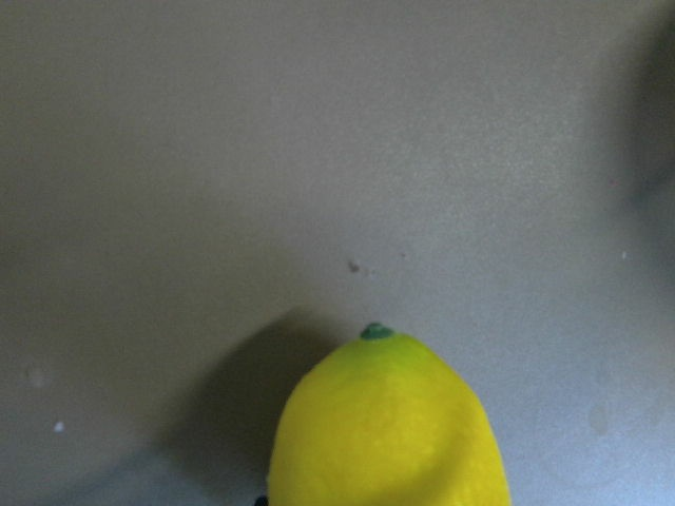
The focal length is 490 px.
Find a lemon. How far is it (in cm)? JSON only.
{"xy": [383, 427], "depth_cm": 10.5}
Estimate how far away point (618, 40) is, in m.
0.168
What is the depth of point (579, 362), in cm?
17.7
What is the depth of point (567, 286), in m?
0.173
